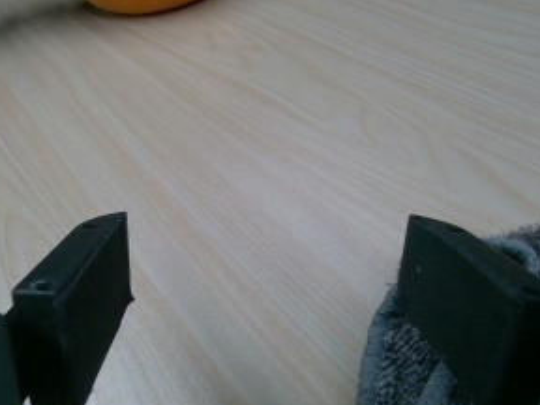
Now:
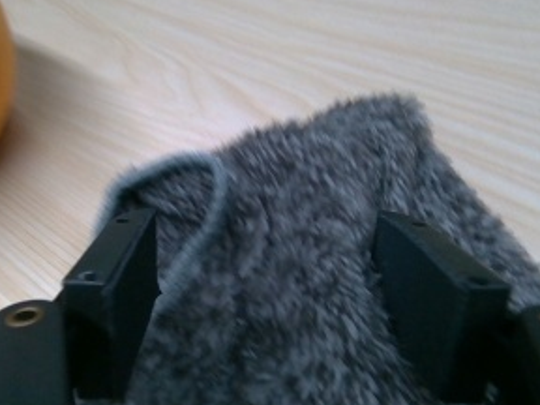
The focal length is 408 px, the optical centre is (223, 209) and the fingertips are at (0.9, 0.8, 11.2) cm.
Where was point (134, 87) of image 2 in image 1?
[369, 145]
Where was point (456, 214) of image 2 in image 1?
out of view
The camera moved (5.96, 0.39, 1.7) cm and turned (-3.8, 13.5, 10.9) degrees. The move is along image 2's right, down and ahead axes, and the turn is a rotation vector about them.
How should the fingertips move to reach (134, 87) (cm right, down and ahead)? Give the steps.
Same point in image 1: (369, 145)
Lens distortion: small
Corrected for the turn = (369, 145) rotated by (3.8, -13.5, -10.9) degrees = (253, 104)
Disparity in x = 253 - 134 = 119 px
Pixels from centre = 253 - 223 = 30 px
Depth = (focal length * move right - pixels from centre * move ahead) / disparity = (408 * 5.96 - 30 * 1.7) / 119 = (2431.68 - 51) / 119 = 2380.68 / 119 = 20.0 cm
Right of the camera = (x - centre x) * depth / focal length = (134 - 223) * 20.0 / 408 = -4.4 cm
Down from the camera = (y - centre y) * depth / focal length = (87 - 209) * 20.0 / 408 = -6.0 cm
Offset = (right, down, depth) - fingertips = (-4.4, -6.0, 20.0) - (0.9, 0.8, 11.2) = (-5.3, -6.8, 8.8) cm
Between the fingers? no
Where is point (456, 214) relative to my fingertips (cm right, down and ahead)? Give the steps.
Same point in image 1: out of view, so can't triangulate
Depth by eye: about 11.0 cm
Right of the camera = (x - centre x) * depth / focal length = (456 - 223) * 11.0 / 408 = 6.3 cm
Down from the camera = (y - centre y) * depth / focal length = (214 - 209) * 11.0 / 408 = 0.1 cm
Offset = (right, down, depth) - fingertips = (6.3, 0.1, 11.0) - (0.9, 0.8, 11.2) = (5.4, -0.7, -0.2) cm
Between the fingers? no
